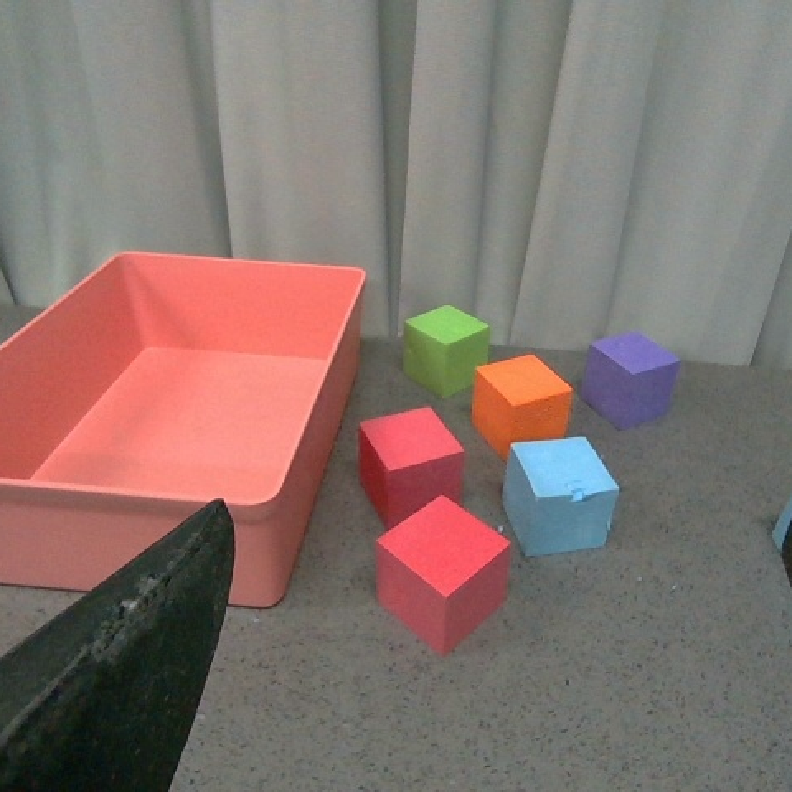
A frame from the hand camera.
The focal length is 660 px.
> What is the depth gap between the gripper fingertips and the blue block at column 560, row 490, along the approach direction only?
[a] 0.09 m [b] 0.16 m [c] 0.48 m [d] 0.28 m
d
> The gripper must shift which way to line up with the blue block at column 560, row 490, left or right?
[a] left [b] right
b
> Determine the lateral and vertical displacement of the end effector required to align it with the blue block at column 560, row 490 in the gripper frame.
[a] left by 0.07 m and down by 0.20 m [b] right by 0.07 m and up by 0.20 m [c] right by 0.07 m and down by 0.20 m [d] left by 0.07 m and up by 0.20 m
c
